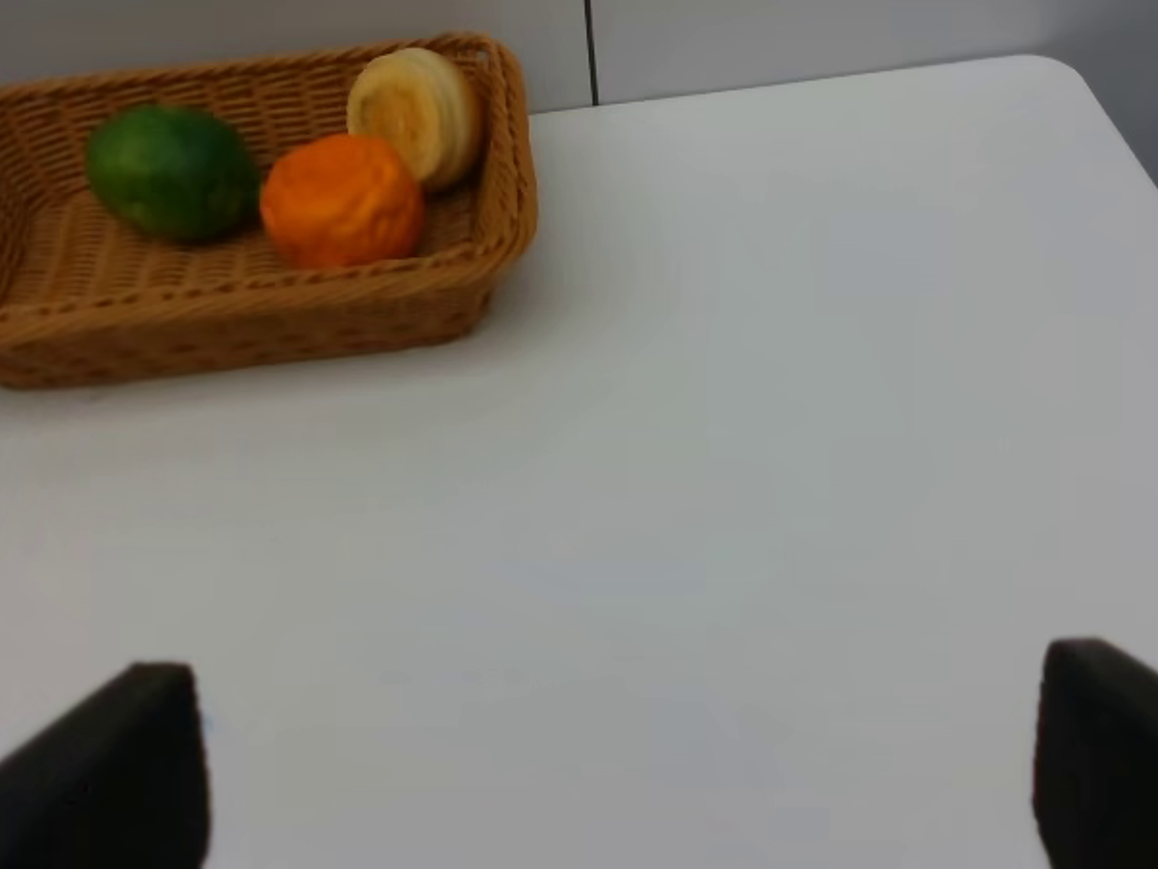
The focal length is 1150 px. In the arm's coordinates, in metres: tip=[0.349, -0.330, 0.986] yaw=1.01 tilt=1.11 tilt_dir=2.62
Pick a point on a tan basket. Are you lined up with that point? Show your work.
Tan basket: pixel (237, 323)
Spot straight below the gripper: below the picture
Offset right in the picture: about -0.173 m
Offset up in the picture: about 0.307 m
Picture right, in the arm's axes = (cos(yaw), sin(yaw)) = (cos(1.01), sin(1.01)) = (0.532, 0.847)
Picture up, in the arm's axes = (-sin(yaw), cos(yaw)) = (-0.847, 0.532)
Move = offset right * picture right + offset up * picture up = -0.173 * (0.532, 0.847) + 0.307 * (-0.847, 0.532) = (-0.352, 0.017) m
Target = tip + move = (0.349, -0.330) + (-0.352, 0.017) = (-0.003, -0.313) m
Distance to move = sqrt((-0.352)^2 + 0.017^2) = 0.352 m
Lined up (within 0.02 m)? 0.352 >= 0.02, so no
